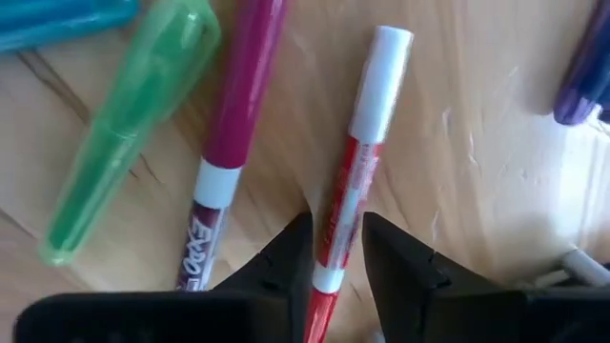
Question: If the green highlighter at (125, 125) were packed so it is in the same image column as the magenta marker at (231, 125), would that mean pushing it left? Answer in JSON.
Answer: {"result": "no"}

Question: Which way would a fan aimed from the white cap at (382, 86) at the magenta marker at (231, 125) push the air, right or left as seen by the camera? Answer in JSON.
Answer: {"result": "left"}

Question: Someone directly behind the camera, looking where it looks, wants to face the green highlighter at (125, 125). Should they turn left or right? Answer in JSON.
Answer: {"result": "left"}

